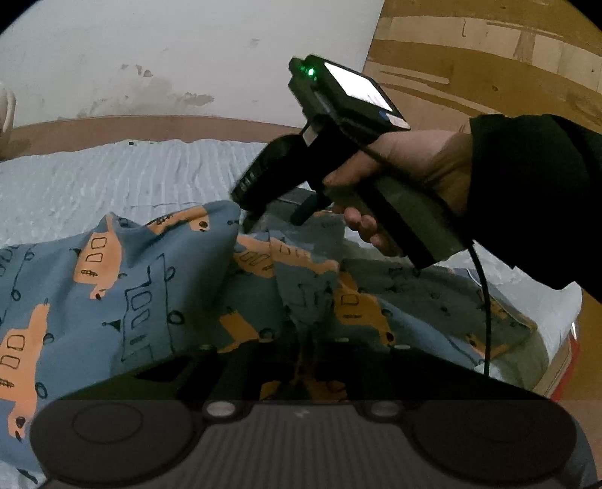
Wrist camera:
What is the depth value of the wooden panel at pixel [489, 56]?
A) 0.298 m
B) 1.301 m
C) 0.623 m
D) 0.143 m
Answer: C
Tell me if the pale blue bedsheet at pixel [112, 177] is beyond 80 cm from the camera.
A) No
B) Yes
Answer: A
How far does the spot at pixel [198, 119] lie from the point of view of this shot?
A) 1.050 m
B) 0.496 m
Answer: A
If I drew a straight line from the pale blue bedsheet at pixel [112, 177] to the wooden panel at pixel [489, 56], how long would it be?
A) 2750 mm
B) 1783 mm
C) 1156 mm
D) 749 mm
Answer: C
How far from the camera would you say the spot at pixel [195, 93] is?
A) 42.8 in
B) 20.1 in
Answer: A
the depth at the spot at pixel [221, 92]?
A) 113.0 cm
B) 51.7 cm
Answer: A
